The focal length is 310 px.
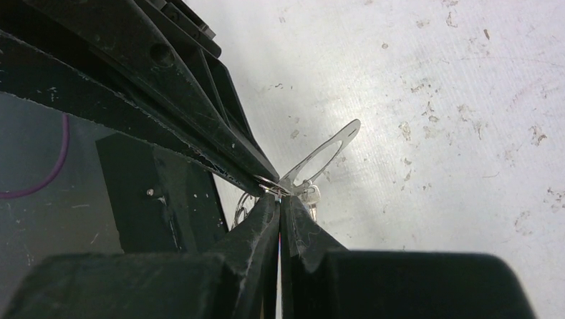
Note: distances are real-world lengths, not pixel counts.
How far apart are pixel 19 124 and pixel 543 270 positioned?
2.143 feet

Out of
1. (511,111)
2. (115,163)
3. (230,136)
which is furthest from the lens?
(115,163)

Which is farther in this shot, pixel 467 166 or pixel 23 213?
pixel 23 213

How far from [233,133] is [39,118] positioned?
0.416 meters

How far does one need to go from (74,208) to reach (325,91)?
1.147ft

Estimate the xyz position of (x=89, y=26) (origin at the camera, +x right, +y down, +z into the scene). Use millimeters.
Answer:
(-64, -45, 103)

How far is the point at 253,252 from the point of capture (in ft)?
0.249

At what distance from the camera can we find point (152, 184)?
38.2cm

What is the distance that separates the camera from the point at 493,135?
32.8 centimetres

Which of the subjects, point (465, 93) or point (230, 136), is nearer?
point (230, 136)

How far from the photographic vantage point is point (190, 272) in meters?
0.037

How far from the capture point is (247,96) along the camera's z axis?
37.7 cm

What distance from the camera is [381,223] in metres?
0.337

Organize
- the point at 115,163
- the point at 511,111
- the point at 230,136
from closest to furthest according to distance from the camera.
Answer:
1. the point at 230,136
2. the point at 511,111
3. the point at 115,163

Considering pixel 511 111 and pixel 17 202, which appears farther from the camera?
pixel 17 202

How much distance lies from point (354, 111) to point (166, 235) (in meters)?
0.266

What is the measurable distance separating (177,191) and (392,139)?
0.259m

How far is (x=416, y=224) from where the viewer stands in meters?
0.331

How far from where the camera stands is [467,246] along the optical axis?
320 millimetres

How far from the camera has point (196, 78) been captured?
15.6 centimetres

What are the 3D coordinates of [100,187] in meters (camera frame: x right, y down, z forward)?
(-0.231, 0.036, 0.394)

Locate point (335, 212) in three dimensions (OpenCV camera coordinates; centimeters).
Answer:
(5.9, 5.9, 34.6)

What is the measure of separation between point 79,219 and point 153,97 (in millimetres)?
351
